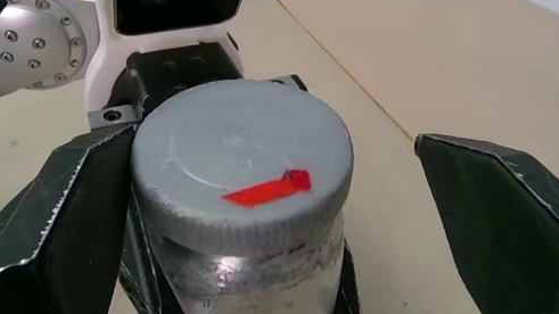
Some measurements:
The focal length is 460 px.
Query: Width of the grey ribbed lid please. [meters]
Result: Approximately 0.043m
